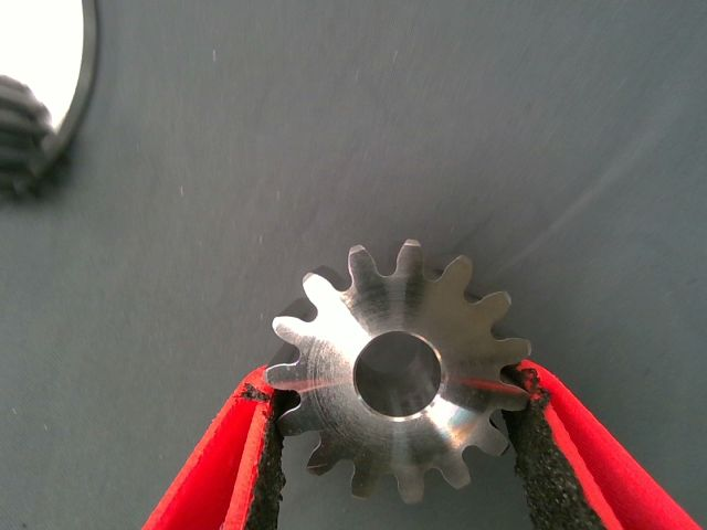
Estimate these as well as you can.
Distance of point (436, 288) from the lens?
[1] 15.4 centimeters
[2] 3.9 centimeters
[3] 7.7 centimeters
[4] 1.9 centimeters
[3]
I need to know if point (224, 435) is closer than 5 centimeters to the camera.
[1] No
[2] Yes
[1]
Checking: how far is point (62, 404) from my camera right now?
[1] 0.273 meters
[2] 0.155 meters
[2]
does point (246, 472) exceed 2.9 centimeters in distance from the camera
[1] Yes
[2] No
[1]
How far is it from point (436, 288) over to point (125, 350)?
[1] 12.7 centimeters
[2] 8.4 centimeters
[1]
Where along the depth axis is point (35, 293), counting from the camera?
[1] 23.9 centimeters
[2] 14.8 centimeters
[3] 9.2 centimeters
[2]
